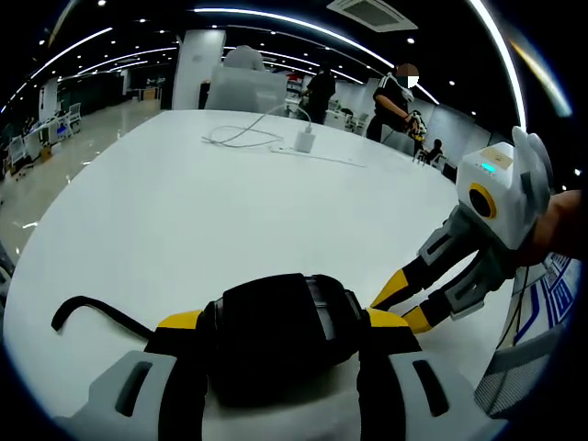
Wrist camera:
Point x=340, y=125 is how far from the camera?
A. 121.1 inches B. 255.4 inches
A. 121.1 inches
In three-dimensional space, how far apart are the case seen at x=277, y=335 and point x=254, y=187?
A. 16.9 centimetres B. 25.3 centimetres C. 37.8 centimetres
B. 25.3 centimetres
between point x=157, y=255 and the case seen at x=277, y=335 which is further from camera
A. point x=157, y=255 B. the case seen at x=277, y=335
A. point x=157, y=255
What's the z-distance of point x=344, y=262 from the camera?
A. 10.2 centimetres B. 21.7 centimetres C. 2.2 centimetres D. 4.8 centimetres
B. 21.7 centimetres
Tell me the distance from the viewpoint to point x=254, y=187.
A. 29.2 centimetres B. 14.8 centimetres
A. 29.2 centimetres
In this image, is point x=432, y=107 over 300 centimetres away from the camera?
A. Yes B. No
A. Yes
